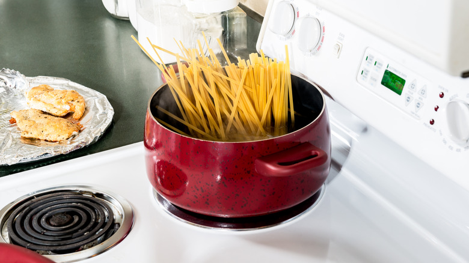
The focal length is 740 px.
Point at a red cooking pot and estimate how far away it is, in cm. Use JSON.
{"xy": [239, 161], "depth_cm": 91.6}
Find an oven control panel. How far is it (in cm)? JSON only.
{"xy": [394, 83], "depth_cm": 95.4}
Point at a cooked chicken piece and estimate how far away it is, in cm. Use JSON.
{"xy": [43, 125], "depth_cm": 123.1}
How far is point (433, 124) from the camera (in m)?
0.912
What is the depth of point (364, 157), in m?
1.091
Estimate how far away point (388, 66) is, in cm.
95.8
